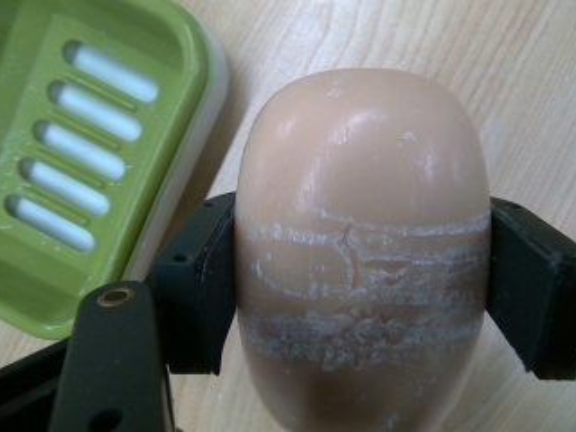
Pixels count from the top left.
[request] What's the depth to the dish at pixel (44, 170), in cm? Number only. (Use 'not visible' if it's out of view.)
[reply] 16.4
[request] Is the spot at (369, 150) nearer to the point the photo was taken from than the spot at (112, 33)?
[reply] Yes.
